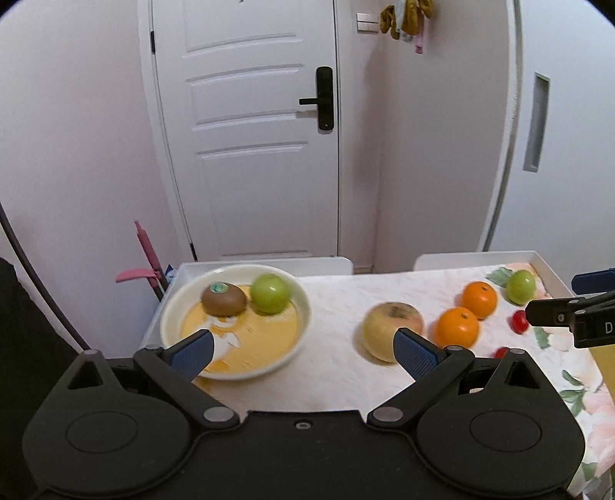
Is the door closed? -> Yes, the door is closed.
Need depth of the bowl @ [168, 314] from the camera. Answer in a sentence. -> Measured from the camera, the bowl @ [168, 314] is 0.349 m away.
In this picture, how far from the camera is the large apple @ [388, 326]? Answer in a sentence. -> The estimated depth of the large apple @ [388, 326] from the camera is 0.293 m.
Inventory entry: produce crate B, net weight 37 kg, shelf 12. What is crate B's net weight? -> The net weight of crate B is 37 kg.
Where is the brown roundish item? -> In the white bowl
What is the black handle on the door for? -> Opening the door
